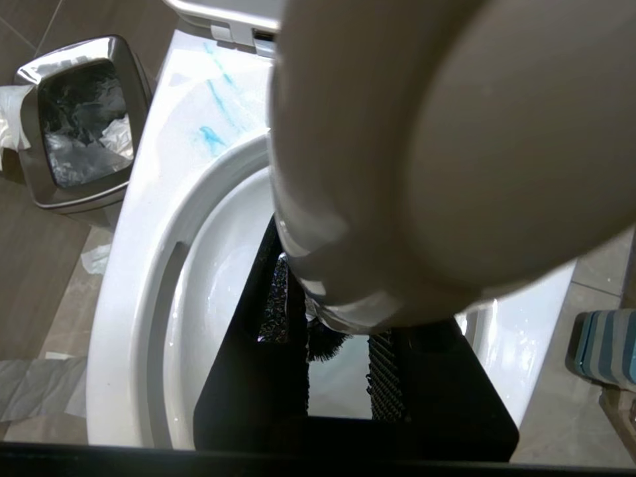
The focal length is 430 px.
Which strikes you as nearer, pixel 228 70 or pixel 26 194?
pixel 228 70

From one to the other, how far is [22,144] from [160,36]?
0.435m

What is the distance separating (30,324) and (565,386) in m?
0.922

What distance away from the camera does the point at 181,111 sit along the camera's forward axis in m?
0.387

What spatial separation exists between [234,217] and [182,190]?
0.092 meters

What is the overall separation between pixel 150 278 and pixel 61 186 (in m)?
0.261

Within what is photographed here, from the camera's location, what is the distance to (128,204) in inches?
14.75

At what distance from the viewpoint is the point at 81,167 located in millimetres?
560

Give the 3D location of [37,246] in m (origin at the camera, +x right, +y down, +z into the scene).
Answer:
(-0.473, 0.013, 0.694)

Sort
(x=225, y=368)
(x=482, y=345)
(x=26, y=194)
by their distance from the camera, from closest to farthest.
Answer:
(x=225, y=368)
(x=482, y=345)
(x=26, y=194)

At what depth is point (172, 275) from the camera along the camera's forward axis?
402 mm

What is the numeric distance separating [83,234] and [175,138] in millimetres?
530

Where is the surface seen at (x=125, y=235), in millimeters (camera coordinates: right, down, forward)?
(-170, -3, 369)

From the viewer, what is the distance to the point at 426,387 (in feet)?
0.260

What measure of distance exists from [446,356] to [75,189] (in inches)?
21.50

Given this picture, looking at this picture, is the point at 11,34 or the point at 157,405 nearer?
the point at 157,405

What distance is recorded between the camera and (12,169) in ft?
1.956

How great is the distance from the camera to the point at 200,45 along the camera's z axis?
0.397 metres

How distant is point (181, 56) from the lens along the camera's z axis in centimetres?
39.6

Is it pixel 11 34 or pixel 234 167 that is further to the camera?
pixel 11 34

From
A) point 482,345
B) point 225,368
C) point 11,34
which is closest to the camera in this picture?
point 225,368

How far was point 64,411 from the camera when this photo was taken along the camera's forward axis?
26.42 inches

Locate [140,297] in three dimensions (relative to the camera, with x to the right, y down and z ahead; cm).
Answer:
(-15.2, 5.0, 35.9)
